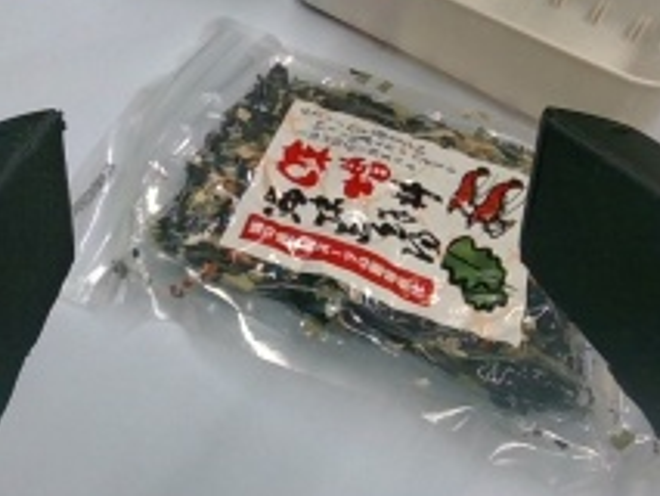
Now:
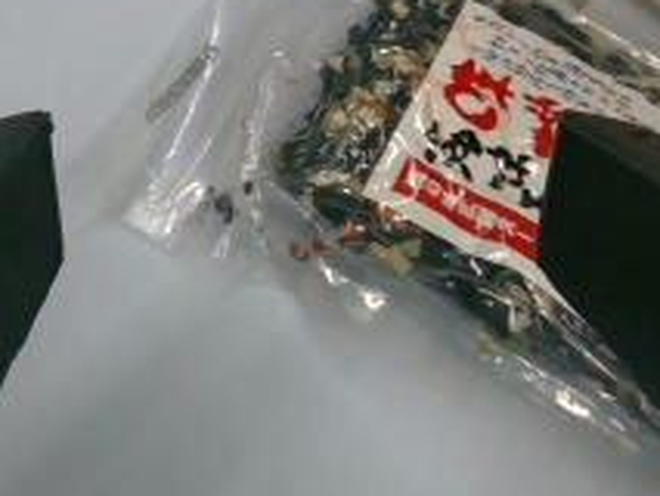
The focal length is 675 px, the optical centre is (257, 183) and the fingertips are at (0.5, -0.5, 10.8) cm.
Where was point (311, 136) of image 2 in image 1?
[180, 211]
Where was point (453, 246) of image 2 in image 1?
[284, 268]
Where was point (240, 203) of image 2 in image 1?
[131, 264]
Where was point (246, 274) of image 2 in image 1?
[142, 314]
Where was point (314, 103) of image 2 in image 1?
[180, 189]
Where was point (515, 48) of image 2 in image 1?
[333, 127]
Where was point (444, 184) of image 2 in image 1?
[277, 228]
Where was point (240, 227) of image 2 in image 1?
[132, 281]
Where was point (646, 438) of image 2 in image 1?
[433, 374]
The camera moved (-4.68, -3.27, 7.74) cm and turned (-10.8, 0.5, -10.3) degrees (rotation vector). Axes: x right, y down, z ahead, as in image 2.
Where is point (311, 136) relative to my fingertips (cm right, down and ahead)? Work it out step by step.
Same point in image 1: (180, 211)
Lens distortion: small
Corrected for the turn = (180, 211) rotated by (10.8, -0.5, 10.3) degrees = (181, 69)
Disparity in x = 181 - 311 = -130 px
Pixels from centre = 181 - 257 = -76 px
Depth = (focal length * move right - pixels from centre * move ahead) / disparity = (675 * (-4.68) - (-76) * 7.74) / (-130) = (-3159 - (-588.24)) / (-130) = -2570.76 / (-130) = 19.8 cm
Right of the camera = (x - centre x) * depth / focal length = (311 - 257) * 19.8 / 675 = 1.6 cm
Down from the camera = (y - centre y) * depth / focal length = (136 - 183) * 19.8 / 675 = -1.4 cm
Offset = (right, down, depth) - fingertips = (1.6, -1.4, 19.8) - (0.5, -0.5, 10.8) = (1.1, -0.9, 9.0) cm
Would closing now pinch that exact spot? no
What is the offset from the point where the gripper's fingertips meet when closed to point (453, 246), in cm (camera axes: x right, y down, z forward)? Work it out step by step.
Same point in image 1: (284, 268)
Lens distortion: small
Corrected for the turn = (284, 268) rotated by (10.8, -0.5, 10.3) degrees = (274, 144)
Disparity in x = 274 - 453 = -179 px
Pixels from centre = 274 - 257 = 17 px
Depth = (focal length * move right - pixels from centre * move ahead) / disparity = (675 * (-4.68) - 17 * 7.74) / (-179) = (-3159 - 131.58) / (-179) = -3290.58 / (-179) = 18.4 cm
Right of the camera = (x - centre x) * depth / focal length = (453 - 257) * 18.4 / 675 = 5.3 cm
Down from the camera = (y - centre y) * depth / focal length = (246 - 183) * 18.4 / 675 = 1.7 cm
Offset = (right, down, depth) - fingertips = (5.3, 1.7, 18.4) - (0.5, -0.5, 10.8) = (4.8, 2.2, 7.6) cm
Would closing now pinch that exact spot? no
